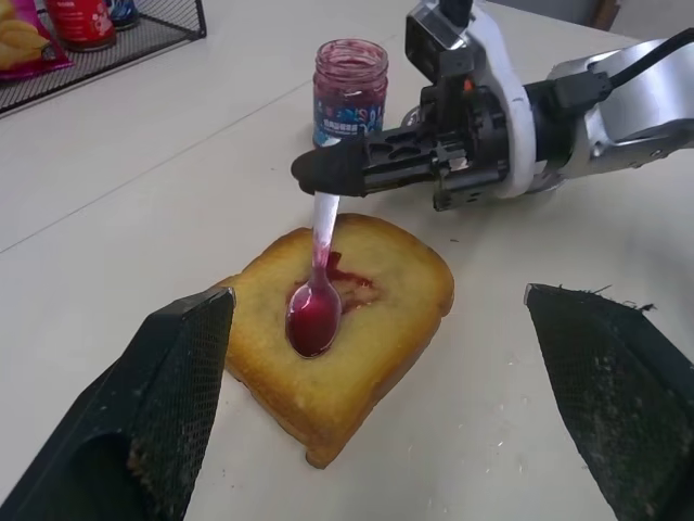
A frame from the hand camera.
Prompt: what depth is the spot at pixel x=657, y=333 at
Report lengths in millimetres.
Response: 66mm

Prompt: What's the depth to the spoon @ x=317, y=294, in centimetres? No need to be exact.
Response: 21cm

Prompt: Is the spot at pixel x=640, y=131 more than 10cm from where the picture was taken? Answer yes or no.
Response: Yes

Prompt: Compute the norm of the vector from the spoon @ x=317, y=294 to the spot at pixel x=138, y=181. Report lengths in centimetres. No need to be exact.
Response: 19cm

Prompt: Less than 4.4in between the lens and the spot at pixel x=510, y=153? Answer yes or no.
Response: No

